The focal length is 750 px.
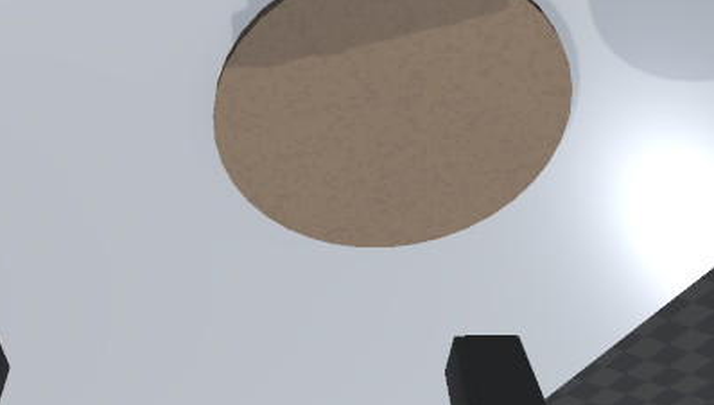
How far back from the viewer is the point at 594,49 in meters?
0.190

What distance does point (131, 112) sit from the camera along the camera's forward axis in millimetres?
191

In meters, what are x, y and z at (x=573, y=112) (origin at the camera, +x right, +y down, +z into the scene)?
(0.054, -0.023, 0.203)

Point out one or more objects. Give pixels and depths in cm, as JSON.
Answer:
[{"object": "coaster", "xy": [391, 101], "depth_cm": 19.1}]

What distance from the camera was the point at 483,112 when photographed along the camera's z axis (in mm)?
196

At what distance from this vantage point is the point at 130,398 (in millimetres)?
284

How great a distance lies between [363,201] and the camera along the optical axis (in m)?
0.214

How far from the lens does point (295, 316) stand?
0.254 meters

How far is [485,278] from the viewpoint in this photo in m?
0.247

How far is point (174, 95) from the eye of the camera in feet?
0.620
